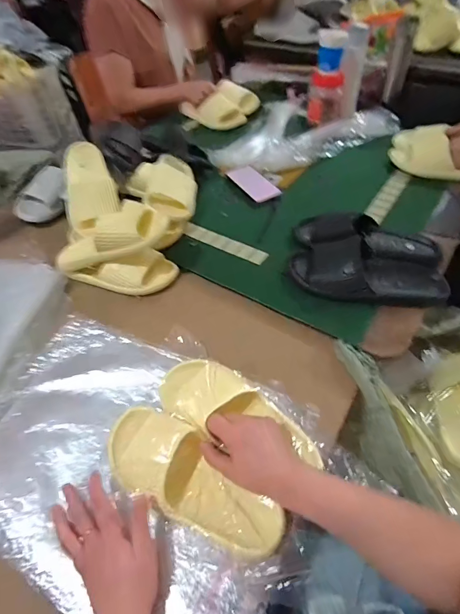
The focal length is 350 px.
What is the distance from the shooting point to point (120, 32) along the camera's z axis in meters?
1.049

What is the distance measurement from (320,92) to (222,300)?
73.0 centimetres

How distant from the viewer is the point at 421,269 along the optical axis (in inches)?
24.74

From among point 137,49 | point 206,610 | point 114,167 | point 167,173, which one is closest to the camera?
point 206,610

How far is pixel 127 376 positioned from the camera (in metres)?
0.564

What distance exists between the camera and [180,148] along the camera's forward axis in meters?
0.858

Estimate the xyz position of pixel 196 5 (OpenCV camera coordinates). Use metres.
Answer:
(-0.124, -1.109, 1.298)

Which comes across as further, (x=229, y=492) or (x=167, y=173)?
(x=167, y=173)

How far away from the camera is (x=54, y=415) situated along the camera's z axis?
52.7cm

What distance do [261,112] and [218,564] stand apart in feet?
3.872

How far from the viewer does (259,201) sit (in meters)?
0.829

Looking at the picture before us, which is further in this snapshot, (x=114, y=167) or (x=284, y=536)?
(x=114, y=167)

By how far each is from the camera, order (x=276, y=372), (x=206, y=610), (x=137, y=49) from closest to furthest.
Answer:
1. (x=206, y=610)
2. (x=276, y=372)
3. (x=137, y=49)

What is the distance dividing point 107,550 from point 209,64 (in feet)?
6.869

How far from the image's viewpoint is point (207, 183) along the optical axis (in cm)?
88.3

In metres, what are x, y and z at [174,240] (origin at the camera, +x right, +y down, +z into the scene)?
(-0.120, -0.143, 0.760)

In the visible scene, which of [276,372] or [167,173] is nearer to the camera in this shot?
[276,372]

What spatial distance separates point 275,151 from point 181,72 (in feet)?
1.909

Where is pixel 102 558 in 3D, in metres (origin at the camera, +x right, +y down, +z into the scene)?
(-0.137, 0.272, 0.381)

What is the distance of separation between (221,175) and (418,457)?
0.758 metres

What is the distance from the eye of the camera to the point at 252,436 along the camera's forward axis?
426 millimetres

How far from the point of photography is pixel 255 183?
0.871 metres

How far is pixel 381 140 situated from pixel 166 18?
2.551 ft
